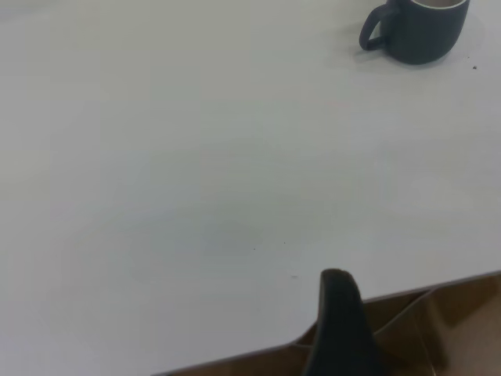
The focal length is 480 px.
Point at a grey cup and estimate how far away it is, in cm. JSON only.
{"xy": [415, 35], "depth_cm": 53.7}
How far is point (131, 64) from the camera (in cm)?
58.4
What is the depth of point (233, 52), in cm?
59.1
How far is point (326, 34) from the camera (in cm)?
60.4
